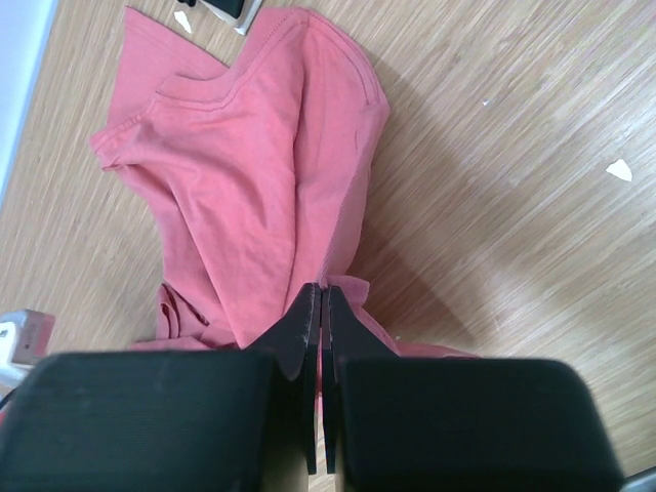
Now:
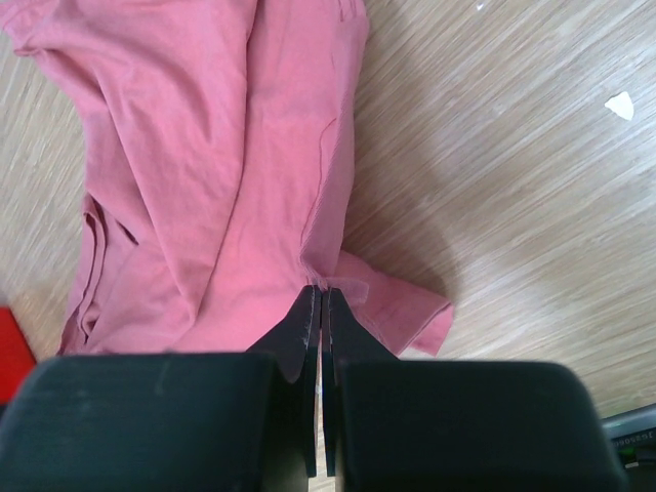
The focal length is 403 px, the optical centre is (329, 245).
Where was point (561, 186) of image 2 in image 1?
[580, 241]
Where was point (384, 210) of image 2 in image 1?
[423, 275]
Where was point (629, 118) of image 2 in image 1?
[630, 179]
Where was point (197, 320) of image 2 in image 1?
hidden
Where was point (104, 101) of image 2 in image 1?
[175, 202]
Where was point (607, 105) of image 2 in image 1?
[608, 170]
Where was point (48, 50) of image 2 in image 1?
[129, 165]
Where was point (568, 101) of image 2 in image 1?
[573, 170]
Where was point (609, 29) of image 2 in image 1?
[596, 111]
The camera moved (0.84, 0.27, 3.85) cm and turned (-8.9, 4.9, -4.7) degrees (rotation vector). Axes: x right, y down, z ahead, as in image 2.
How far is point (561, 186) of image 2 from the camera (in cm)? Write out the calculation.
Match in image 1: (580, 241)
Lens distortion: small
Corrected for the turn = (580, 241) rotated by (8.9, -4.9, 4.7) degrees = (539, 198)
Disparity in x = 539 - 561 = -22 px
Pixels from centre = 539 - 329 = 210 px
Depth = (focal length × move right - pixels from centre × move ahead) / disparity = (403 × 0.84 - 210 × 3.85) / (-22) = (338.52 - 808.5) / (-22) = -469.98 / (-22) = 21.4 cm
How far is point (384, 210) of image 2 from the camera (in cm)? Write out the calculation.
Match in image 1: (423, 275)
Lens distortion: small
Corrected for the turn = (423, 275) rotated by (8.9, -4.9, 4.7) degrees = (387, 218)
Disparity in y = 218 - 210 = 8 px, too small to triangulate
Depth by eye ≈ 27.0 cm
